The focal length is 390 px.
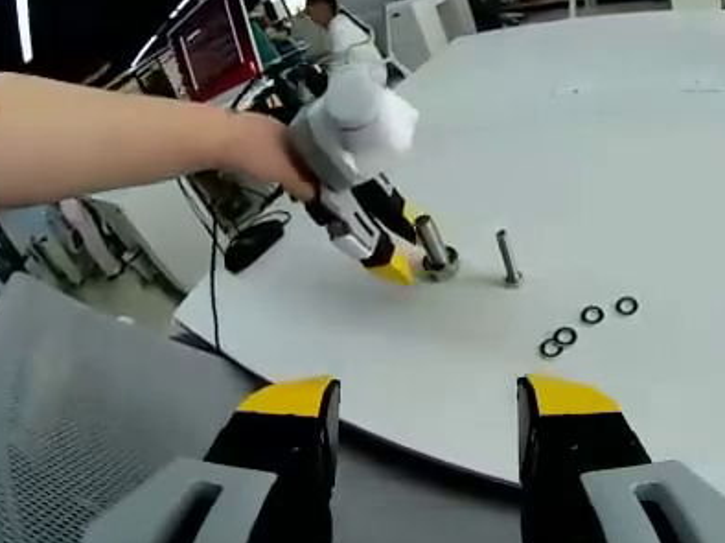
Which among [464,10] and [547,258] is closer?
[547,258]

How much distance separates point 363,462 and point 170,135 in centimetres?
28.4

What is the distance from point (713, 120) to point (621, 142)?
5.97 inches

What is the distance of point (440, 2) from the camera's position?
121.80 inches

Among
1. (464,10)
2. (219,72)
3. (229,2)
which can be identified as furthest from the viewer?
(464,10)

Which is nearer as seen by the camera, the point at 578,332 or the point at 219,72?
the point at 578,332

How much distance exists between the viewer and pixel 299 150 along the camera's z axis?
265 mm

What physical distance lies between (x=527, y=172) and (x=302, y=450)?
45.0cm

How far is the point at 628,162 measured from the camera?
36.2 cm

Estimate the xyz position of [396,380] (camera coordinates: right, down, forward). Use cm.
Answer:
(2.7, 9.3, 32.3)

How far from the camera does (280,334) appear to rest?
1.420ft

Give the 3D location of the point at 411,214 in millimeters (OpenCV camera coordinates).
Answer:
(48, -57, 382)

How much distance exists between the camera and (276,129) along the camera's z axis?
10.96 inches

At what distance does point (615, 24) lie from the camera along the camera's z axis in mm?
696

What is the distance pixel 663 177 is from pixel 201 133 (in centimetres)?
44.8

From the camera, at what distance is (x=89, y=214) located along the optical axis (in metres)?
2.806

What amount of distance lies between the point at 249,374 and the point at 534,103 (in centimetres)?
58.8

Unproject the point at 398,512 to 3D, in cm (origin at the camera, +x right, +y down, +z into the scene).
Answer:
(2.0, 17.7, 24.3)

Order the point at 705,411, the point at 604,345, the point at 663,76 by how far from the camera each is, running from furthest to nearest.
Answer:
1. the point at 663,76
2. the point at 604,345
3. the point at 705,411

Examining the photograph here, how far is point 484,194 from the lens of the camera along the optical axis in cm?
44.9

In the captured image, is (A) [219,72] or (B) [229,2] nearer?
(B) [229,2]

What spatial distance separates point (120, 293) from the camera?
110.37 inches

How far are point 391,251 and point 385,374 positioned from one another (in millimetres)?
109
